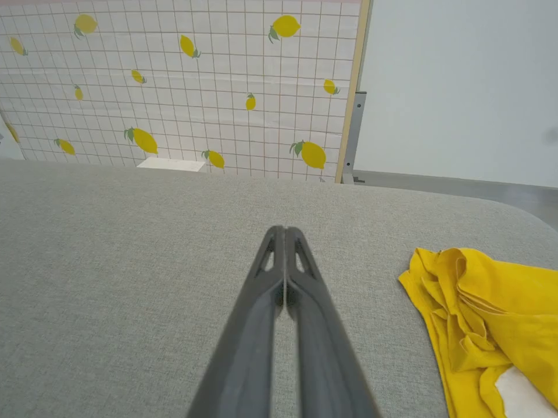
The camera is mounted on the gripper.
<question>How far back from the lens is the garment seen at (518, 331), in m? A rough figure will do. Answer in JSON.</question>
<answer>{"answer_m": 0.20}</answer>
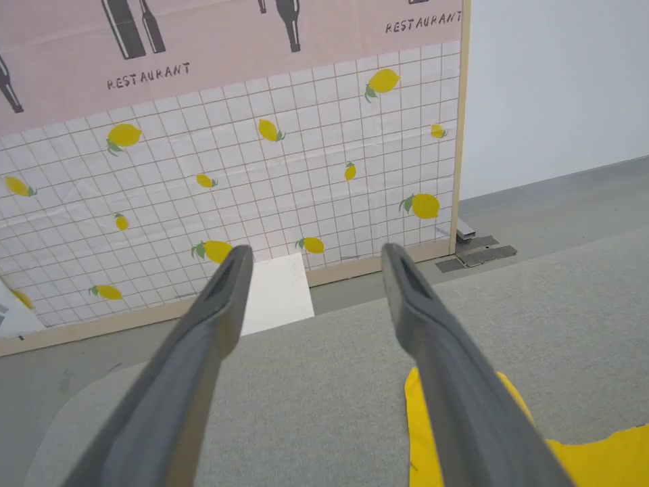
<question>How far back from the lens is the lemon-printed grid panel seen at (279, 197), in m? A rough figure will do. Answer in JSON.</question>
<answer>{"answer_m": 0.84}</answer>
